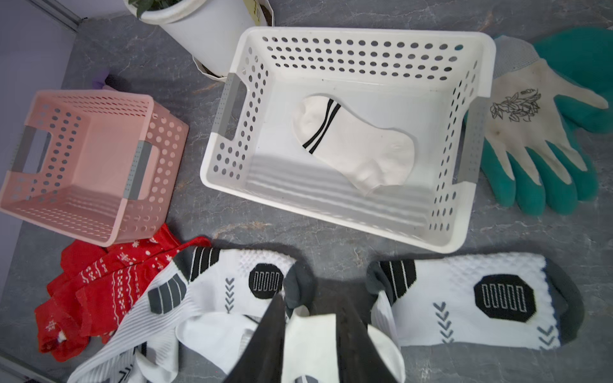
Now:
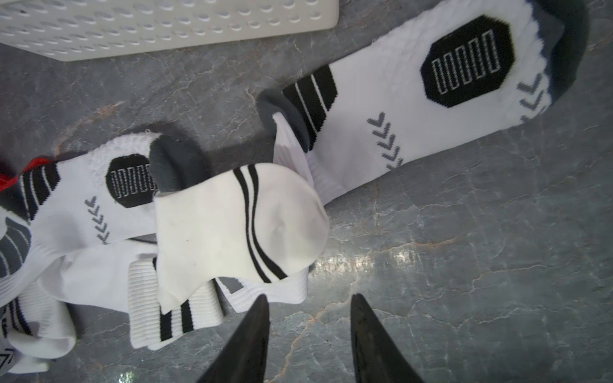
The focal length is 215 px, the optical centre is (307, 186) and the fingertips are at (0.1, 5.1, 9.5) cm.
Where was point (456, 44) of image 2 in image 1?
[499, 281]
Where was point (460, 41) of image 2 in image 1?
[502, 281]
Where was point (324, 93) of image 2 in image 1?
[408, 276]
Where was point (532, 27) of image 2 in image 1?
[547, 298]
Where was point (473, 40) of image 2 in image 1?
[510, 285]
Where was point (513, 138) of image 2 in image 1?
[534, 354]
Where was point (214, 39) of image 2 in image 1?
[344, 222]
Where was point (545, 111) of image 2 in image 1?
[556, 348]
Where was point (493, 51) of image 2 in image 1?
[522, 299]
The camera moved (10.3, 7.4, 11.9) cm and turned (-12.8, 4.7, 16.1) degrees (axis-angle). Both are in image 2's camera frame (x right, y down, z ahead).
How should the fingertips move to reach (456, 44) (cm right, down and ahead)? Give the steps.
Match in image 1: (499, 281)
Lens distortion: small, but non-square pixels can throw off triangulation
Depth by eye ≈ 14.6 cm
Right of the camera ≈ 10.1 cm
Down from the camera ≈ -9.0 cm
From the fingertips = (right, down, depth) − fingertips = (10.1, -9.0, 14.6) − (0.1, 5.1, 9.5) = (10.0, -14.1, 5.1) cm
Is that point where the fingertips would close? no
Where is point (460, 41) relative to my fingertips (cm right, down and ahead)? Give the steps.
Match in image 1: (502, 281)
Lens distortion: small, but non-square pixels can throw off triangulation
Depth by eye ≈ 14.5 cm
Right of the camera ≈ 10.3 cm
Down from the camera ≈ -9.1 cm
From the fingertips = (right, down, depth) − fingertips = (10.3, -9.1, 14.5) − (0.1, 5.1, 9.5) = (10.2, -14.2, 5.0) cm
Is that point where the fingertips would close? no
